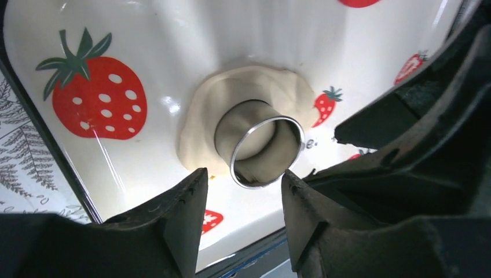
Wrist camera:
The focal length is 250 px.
Measured along the approach axis, the fingertips are short of the dough near <253, 82> by 64mm.
With respect to the gripper tips, the lateral displacement of the dough near <253, 82> is 7mm right.
